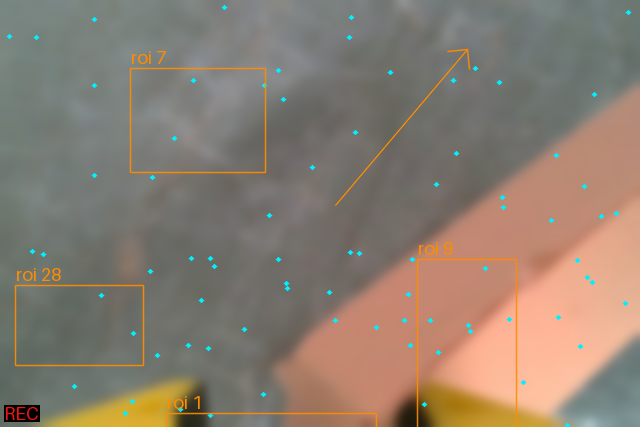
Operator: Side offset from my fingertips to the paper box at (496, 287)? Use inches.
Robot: Right 1.3 in.
